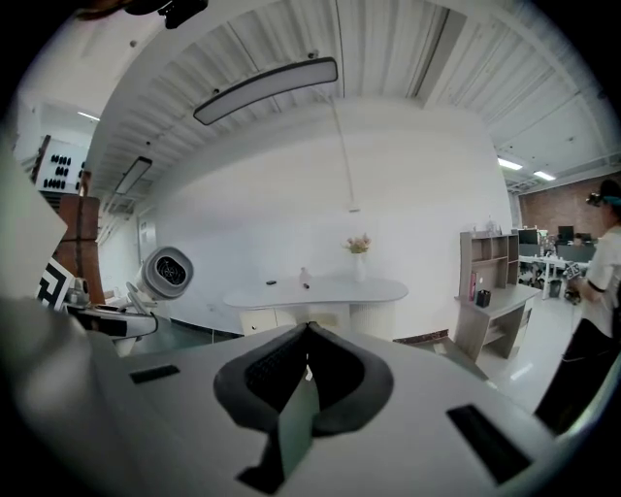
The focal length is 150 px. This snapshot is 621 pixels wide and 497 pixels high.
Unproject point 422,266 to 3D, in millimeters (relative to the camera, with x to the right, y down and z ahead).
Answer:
(948, 139, 1058)

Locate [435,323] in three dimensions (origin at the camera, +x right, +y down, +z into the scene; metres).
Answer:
(1.162, 0.687, 1.031)

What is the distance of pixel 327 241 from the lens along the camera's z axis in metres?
1.219

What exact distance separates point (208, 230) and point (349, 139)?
177.1 cm

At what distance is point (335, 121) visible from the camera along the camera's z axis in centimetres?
114.8

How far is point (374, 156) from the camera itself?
1100mm

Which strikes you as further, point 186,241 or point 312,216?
point 186,241

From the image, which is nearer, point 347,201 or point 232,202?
point 347,201

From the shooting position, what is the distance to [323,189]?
1.206 metres

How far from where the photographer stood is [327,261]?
1225mm

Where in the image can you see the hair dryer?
(168, 272)

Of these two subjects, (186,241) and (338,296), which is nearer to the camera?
(338,296)

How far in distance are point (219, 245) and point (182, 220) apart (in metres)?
0.815

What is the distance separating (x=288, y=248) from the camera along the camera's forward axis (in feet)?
4.236

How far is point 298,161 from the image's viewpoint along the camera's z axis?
4.072ft

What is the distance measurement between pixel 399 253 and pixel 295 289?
2.874 feet

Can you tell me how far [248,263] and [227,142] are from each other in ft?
4.918

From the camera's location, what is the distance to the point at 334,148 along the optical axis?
3.831 feet
